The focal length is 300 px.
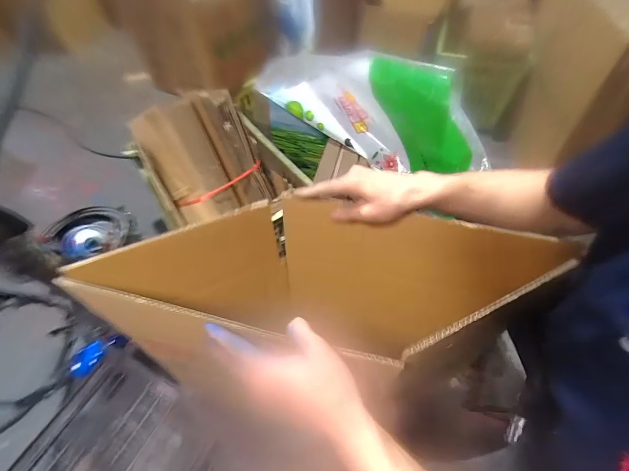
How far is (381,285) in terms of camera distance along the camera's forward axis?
51.4 centimetres

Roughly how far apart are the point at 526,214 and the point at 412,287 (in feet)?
0.648

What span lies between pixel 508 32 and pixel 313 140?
2.343 feet

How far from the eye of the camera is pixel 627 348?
0.193m

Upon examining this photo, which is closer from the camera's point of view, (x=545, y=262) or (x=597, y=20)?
(x=545, y=262)

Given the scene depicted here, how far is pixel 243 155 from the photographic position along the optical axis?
2.812ft

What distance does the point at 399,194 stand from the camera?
1.235 feet

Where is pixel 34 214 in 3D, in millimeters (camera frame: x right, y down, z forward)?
(-1077, -80, 1152)

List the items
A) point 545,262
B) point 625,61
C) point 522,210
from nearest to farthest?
point 522,210 → point 545,262 → point 625,61

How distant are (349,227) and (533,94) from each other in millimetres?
1052

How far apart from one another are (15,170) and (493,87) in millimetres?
1726

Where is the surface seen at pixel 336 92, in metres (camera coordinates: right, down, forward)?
(0.051, -0.331, 0.696)

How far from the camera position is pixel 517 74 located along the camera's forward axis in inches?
39.68

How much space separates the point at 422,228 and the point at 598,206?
0.197 meters

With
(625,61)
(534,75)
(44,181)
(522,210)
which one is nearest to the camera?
(522,210)

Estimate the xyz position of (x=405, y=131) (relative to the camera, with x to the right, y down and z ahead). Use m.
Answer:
(0.188, -0.215, 0.621)

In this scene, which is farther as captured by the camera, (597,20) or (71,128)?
(71,128)

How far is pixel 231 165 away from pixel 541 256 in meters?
0.732

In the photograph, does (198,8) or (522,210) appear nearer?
(522,210)

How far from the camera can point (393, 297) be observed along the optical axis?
515mm

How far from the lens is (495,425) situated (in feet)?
1.845

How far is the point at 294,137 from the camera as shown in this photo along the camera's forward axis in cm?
87.2

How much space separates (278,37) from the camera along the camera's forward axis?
43.63 inches
